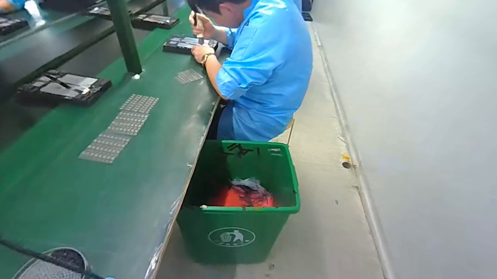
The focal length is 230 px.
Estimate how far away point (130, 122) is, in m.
0.734
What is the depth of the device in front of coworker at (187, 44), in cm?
113.8
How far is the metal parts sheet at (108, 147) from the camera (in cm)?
65.7
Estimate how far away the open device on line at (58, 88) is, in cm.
81.0
